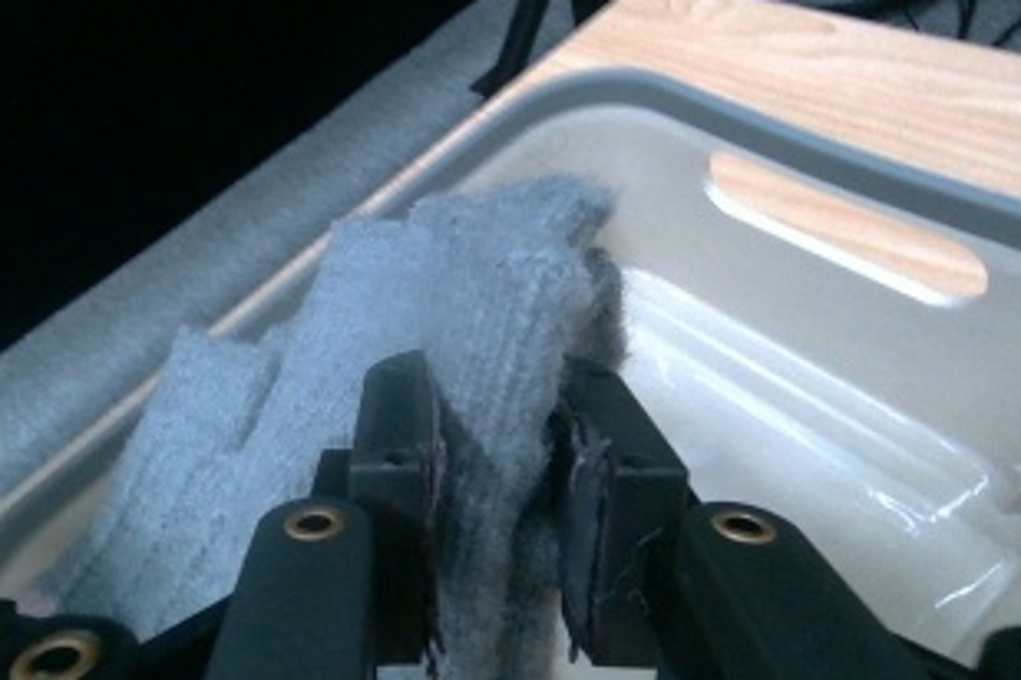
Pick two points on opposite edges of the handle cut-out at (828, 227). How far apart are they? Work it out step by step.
Actual size ≈ 8.0 cm
Edges: (712, 182), (986, 289)
Size in the image = sqrt((986 - 712)^2 + (289 - 182)^2) = 294 px
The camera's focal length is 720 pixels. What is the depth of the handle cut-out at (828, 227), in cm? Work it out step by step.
Distance from the camera = focal length * actual size / size in the image = 720 * 8.0 / 294 = 19.6 cm
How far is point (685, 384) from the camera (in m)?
0.256
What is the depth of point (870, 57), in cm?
32.6
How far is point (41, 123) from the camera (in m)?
1.104
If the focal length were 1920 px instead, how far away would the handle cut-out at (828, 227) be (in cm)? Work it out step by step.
Distance from the camera = focal length * actual size / size in the image = 1920 * 8.0 / 294 = 52.2 cm
